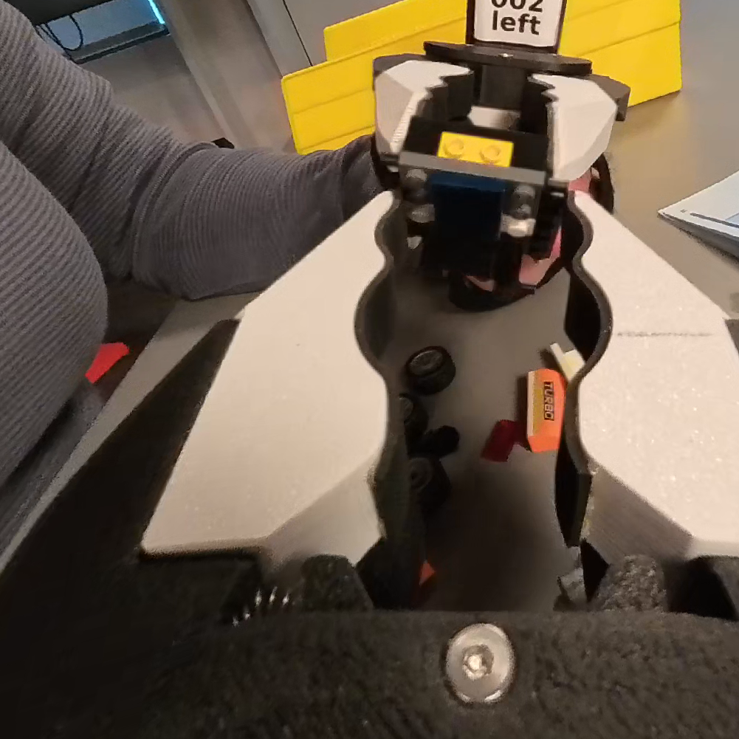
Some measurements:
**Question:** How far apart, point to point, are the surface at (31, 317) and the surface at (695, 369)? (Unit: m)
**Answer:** roughly 0.295 metres

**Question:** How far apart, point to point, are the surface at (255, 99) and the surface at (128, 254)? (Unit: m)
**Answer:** roughly 2.615 metres

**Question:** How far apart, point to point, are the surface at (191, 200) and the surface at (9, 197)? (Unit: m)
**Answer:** roughly 0.105 metres

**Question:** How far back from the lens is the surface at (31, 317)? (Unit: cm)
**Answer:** roughly 30.1 centimetres

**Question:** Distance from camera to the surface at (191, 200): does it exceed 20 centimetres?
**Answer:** yes

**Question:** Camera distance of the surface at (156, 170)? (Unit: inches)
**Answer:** roughly 16.1 inches

